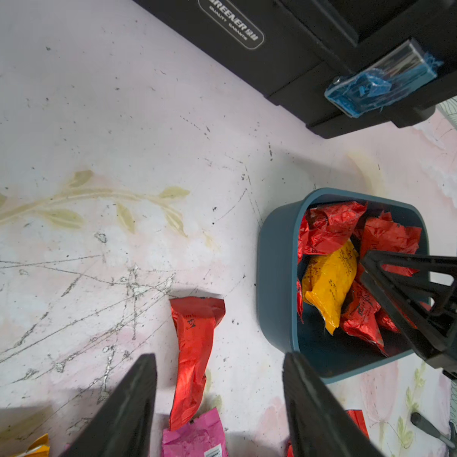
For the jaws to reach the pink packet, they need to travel 1.8 centimeters to the left, 16.2 centimeters down and 5.2 centimeters forward.
